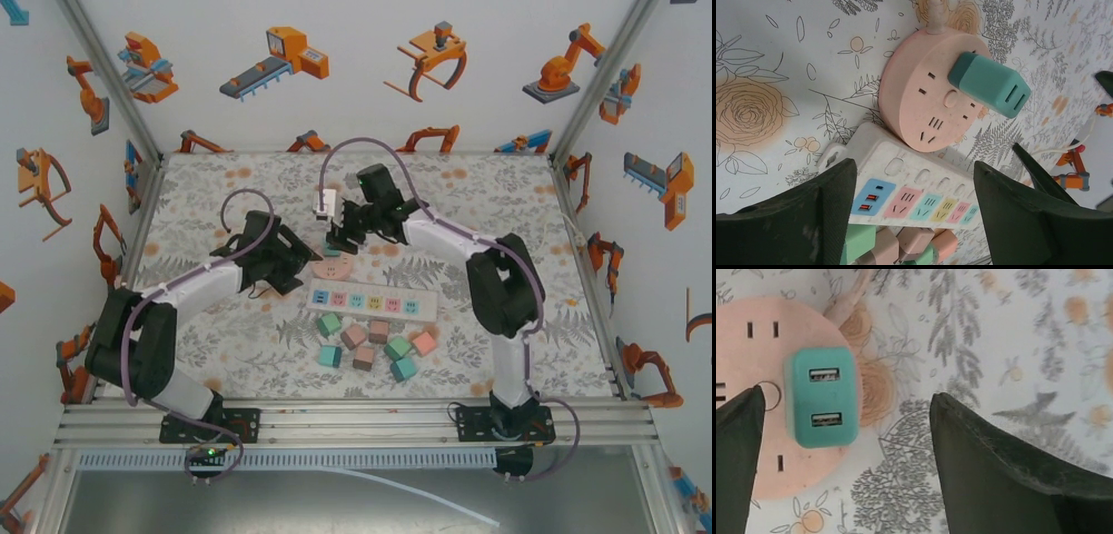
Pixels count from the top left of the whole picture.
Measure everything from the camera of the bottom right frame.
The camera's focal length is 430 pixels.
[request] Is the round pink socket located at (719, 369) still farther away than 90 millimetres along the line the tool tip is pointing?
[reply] no
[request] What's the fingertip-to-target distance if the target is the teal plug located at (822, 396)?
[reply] 25 millimetres.
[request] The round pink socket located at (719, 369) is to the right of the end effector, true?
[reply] no
